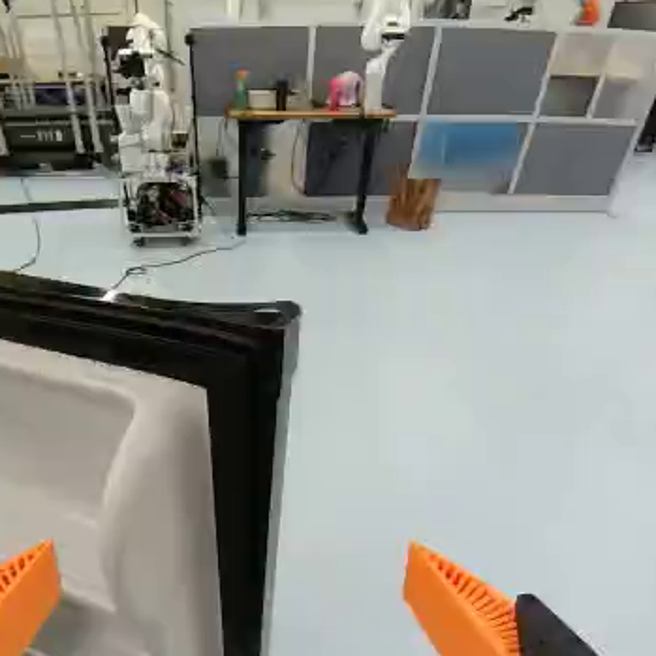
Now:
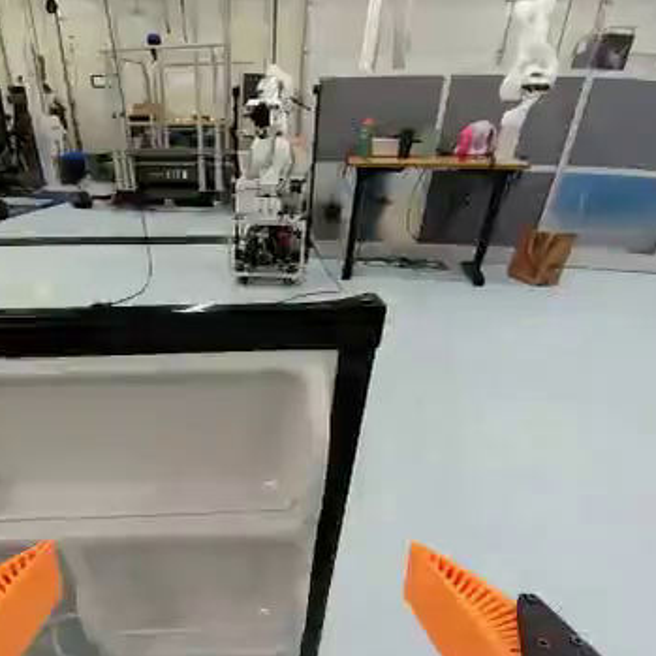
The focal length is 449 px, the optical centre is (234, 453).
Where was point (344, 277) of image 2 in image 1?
[239, 233]
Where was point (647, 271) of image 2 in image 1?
[504, 210]
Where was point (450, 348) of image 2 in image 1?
[344, 291]
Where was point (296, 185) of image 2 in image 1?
[180, 139]
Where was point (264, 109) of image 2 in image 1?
[137, 60]
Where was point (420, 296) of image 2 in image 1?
[313, 248]
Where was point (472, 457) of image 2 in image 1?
[374, 383]
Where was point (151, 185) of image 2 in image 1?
[21, 148]
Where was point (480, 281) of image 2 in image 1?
[363, 229]
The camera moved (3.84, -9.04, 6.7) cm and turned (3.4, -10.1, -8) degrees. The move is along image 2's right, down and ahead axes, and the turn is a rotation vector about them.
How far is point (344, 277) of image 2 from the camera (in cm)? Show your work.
Match in image 1: (239, 233)
Lens distortion: small
With the camera's turn undone = (239, 233) rotated by (-3.4, 10.1, 8) degrees = (347, 269)
Parallax in y = 269 - 277 = -8 px, too small to triangulate
Depth by eye ≈ 330.6 cm
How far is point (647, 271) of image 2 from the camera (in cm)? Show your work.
Match in image 1: (504, 210)
Lens distortion: too large to triangulate
Depth by eye ≈ 325.3 cm
